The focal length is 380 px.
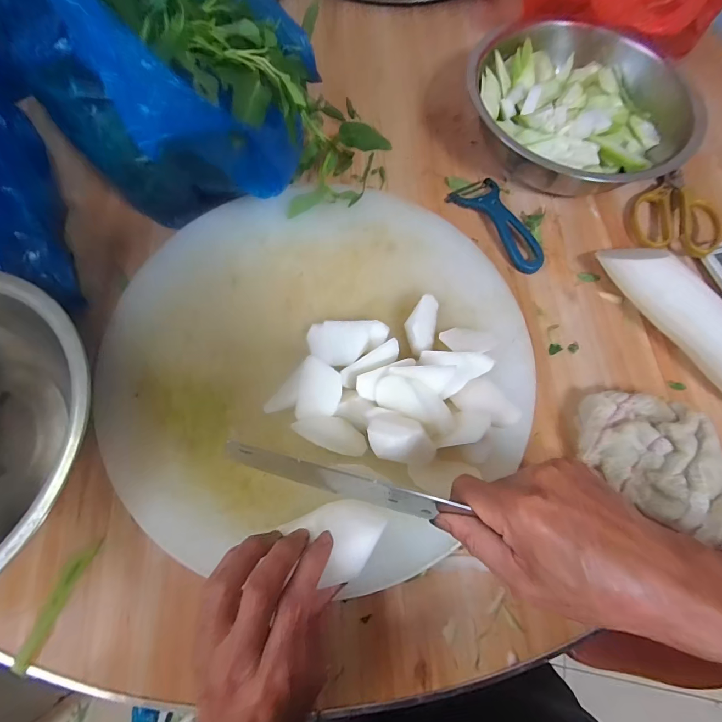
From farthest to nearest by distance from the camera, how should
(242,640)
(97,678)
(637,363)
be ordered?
(637,363)
(97,678)
(242,640)

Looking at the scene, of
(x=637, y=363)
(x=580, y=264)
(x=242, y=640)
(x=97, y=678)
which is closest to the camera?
(x=242, y=640)

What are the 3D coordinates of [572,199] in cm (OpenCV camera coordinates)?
(27.3, -20.8, 48.0)

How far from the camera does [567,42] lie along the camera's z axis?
458mm

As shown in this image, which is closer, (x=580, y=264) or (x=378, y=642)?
(x=378, y=642)

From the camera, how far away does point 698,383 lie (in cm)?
40.0

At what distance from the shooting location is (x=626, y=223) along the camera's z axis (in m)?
0.474

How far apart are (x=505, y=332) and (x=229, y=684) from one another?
353 millimetres

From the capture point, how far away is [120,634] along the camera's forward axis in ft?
1.048

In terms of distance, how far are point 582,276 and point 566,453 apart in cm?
21.6

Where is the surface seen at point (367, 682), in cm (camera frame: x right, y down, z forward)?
(0.6, 26.3, 31.1)

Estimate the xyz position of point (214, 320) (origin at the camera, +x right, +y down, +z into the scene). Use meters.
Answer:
(-0.151, -0.042, 0.390)

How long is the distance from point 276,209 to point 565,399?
379 mm

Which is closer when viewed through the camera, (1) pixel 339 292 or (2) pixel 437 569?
(2) pixel 437 569

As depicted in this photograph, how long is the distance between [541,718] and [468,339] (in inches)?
16.09

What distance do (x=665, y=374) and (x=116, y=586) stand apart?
58.2 cm

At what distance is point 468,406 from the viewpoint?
0.346 m

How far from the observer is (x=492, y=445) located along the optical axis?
1.090ft

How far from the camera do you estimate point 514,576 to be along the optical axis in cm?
22.5

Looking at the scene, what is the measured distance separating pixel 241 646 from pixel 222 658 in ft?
0.058

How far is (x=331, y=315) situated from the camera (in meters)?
0.395

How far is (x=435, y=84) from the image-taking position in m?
0.539
